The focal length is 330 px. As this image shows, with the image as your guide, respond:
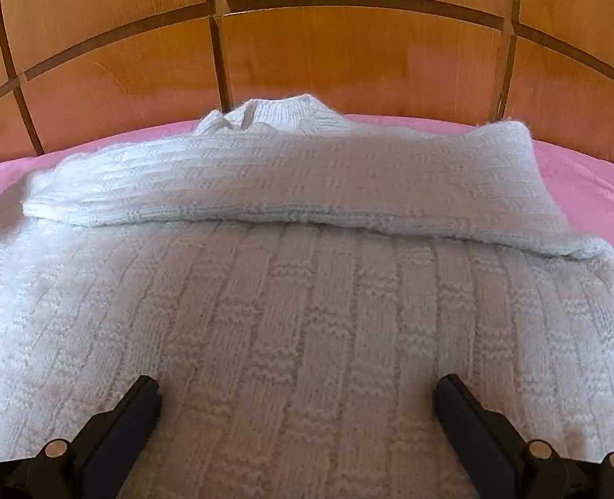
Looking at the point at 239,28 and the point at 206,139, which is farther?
the point at 239,28

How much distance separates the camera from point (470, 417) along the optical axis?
7.9 centimetres

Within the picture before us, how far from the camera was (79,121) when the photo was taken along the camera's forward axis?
0.43 m

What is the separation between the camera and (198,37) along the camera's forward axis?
1.137 ft

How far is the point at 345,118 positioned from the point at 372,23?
0.15m

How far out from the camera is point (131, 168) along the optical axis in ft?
0.77

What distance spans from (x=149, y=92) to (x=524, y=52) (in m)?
0.50

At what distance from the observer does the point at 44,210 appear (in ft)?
0.69

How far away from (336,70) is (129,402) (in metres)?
0.40

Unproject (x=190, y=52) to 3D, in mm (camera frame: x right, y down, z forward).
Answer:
(-147, -264, 362)

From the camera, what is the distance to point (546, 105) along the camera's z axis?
1.079 feet

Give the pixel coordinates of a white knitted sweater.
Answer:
(275,338)

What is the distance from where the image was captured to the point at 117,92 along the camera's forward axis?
398mm

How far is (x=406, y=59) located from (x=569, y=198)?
0.788 ft

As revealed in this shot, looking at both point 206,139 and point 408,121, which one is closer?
point 206,139

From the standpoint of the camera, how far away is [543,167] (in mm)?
316

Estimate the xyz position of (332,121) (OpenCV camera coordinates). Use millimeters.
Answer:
(23, -116, 285)

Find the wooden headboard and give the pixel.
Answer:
(350, 58)
